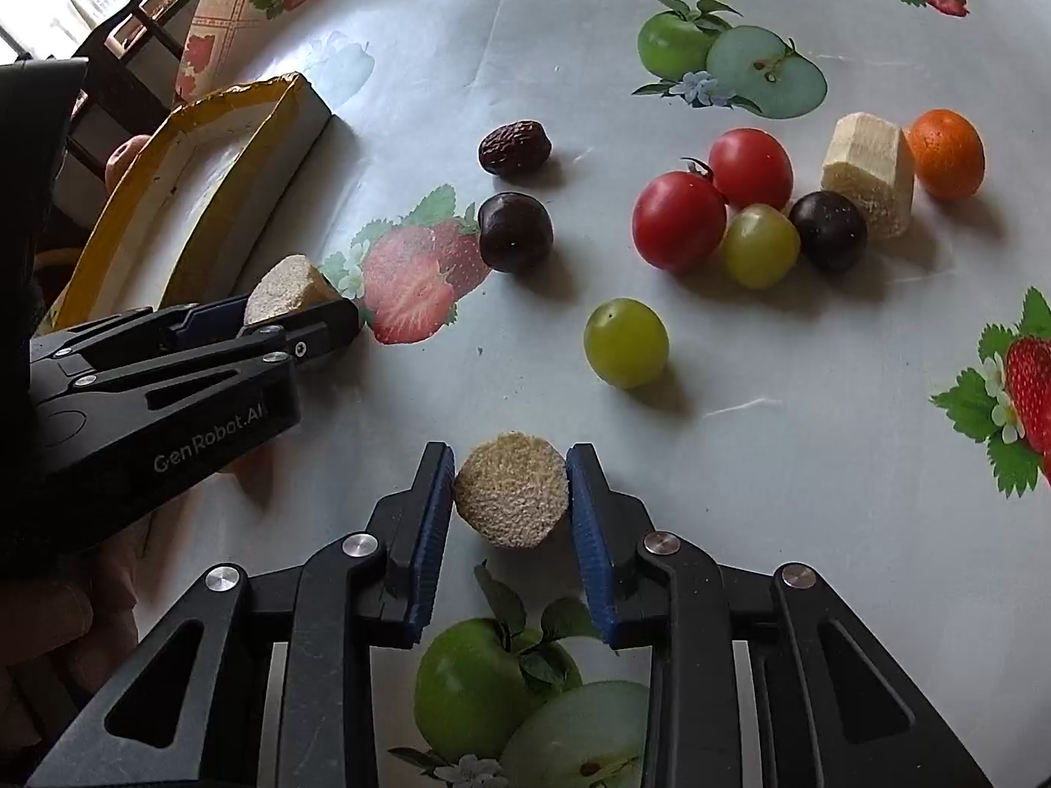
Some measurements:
<question>How far is the brown round fruit seen at 517,230 from me, looking through this camera? [centimetres] Roughly is fine. Digits only.</question>
<answer>15</answer>
<question>is the brown round fruit seen at 517,230 thinner than 5.2 cm across
Return a boolean.</question>
<answer>True</answer>
<question>How far are the brown round fruit seen at 517,230 and the smaller pale chunk seen at 871,165 from each other? [centimetres] Roughly is fine. Digits only.</question>
<answer>12</answer>
